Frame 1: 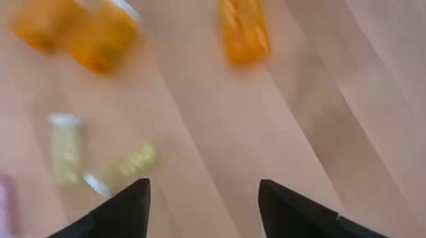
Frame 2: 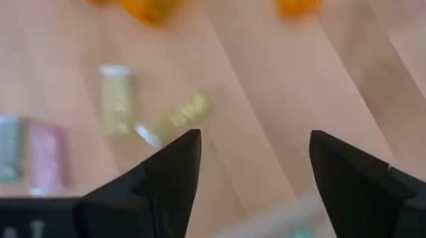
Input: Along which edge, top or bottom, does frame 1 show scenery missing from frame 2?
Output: top
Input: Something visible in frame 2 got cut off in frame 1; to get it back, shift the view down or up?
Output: down
